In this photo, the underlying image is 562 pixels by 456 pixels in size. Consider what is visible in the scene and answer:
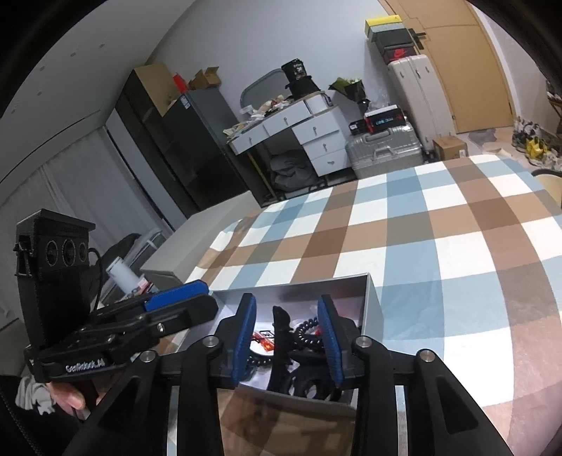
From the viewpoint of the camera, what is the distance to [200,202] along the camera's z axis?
245.9cm

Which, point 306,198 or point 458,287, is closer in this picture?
point 458,287

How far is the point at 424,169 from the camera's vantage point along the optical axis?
1.123ft

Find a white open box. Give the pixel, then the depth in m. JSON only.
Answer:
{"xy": [371, 298], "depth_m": 0.142}

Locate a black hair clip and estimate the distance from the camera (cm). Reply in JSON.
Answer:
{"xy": [281, 328], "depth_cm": 18.7}

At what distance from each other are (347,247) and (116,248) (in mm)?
2557

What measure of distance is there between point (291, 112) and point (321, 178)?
0.62 meters

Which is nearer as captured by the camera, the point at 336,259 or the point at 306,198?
the point at 336,259

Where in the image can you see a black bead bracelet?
(306, 328)

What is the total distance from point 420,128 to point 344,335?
5.011 feet

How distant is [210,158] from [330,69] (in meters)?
1.40

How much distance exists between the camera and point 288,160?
1.89 m

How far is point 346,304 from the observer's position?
0.589ft

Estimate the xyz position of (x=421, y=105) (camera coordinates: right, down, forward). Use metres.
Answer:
(0.855, -0.883, 0.971)

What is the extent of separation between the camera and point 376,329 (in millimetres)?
141

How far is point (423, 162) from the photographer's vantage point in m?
1.08

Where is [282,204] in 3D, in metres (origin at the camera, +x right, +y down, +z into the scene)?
(-0.012, -0.099, 0.546)

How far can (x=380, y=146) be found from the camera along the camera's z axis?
3.693 feet

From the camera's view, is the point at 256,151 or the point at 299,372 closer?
the point at 299,372

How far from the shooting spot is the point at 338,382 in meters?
0.06
